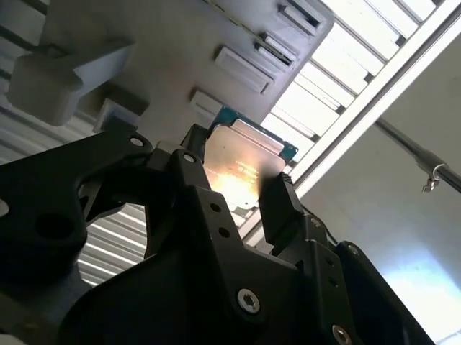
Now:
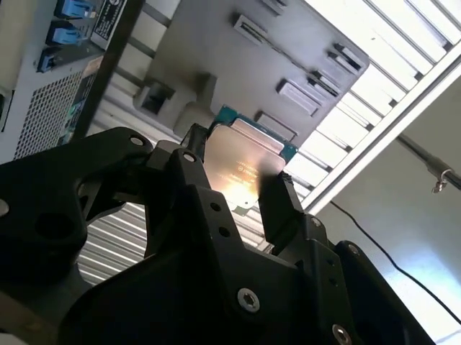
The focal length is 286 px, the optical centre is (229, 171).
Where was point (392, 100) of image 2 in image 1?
[368, 74]
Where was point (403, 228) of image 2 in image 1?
[397, 228]
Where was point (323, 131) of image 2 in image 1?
[279, 114]
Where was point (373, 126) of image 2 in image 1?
[345, 108]
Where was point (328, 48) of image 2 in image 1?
[278, 1]
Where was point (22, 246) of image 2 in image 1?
on the gripper
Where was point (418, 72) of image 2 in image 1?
[400, 36]
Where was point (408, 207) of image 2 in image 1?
[403, 206]
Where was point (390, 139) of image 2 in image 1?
[368, 123]
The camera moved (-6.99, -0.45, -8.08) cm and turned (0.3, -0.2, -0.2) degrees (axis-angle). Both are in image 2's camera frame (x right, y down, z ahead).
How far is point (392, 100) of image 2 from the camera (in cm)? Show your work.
In image 1: (368, 74)
Lens distortion: small
Corrected for the turn = (368, 74) rotated by (-0.3, 0.2, 0.2) degrees = (369, 76)
Parallax in y = 76 - 100 = -24 px
Pixels from centre = 76 - 171 = -95 px
Depth = (focal length * move down - pixels from centre * move ahead) / parallax = (286 * (-0.45) - (-95) * (-8.08)) / (-24) = (-128.7 - 767.6) / (-24) = -896.3 / (-24) = 37.3 cm
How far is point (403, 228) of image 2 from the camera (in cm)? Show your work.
In image 1: (397, 228)
Lens distortion: small
Corrected for the turn = (397, 228) rotated by (-0.3, 0.2, 0.2) degrees = (398, 230)
Parallax in x = 398 - 403 = -5 px, too small to triangulate
Depth by eye ~ 157.5 cm
